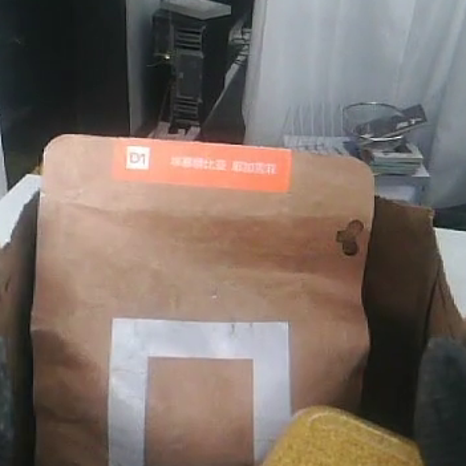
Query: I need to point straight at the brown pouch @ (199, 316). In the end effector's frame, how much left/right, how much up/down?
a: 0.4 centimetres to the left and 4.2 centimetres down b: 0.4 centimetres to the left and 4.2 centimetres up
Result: a: 0.4 centimetres to the left and 4.2 centimetres down
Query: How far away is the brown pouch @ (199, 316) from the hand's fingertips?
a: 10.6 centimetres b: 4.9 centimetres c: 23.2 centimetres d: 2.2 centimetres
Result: a: 10.6 centimetres
